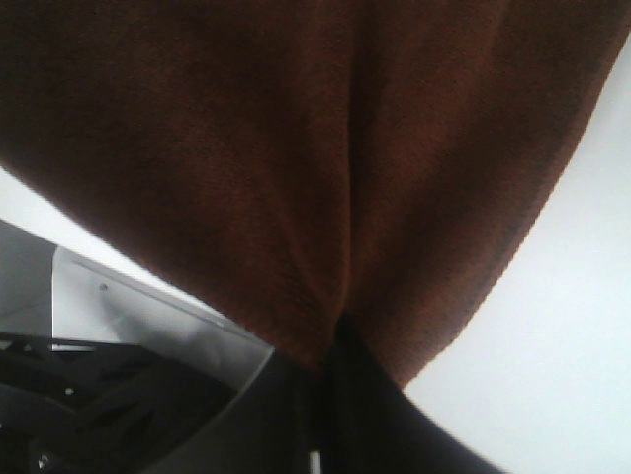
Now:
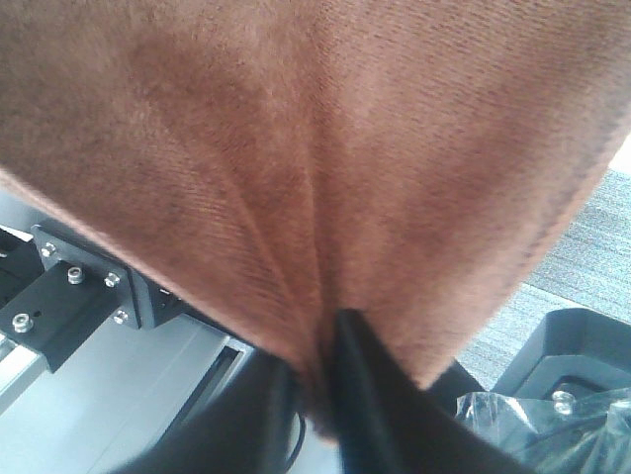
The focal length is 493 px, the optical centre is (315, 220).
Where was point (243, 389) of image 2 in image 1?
on the gripper
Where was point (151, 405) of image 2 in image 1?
out of view
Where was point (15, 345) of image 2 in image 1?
out of view
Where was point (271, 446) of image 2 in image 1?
on the gripper
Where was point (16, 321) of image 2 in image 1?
out of view
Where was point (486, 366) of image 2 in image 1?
out of view
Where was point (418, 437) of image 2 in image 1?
on the gripper
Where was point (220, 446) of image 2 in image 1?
on the gripper
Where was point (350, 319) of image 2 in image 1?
on the gripper
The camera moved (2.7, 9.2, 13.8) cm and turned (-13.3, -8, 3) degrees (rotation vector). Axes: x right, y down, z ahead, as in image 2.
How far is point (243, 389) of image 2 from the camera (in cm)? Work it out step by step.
Match in image 1: it moves with the camera, so can't triangulate
Estimated depth ≈ 8.2 cm
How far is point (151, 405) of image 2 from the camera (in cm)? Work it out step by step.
Match in image 1: out of view, so can't triangulate
Estimated depth ≈ 42.7 cm
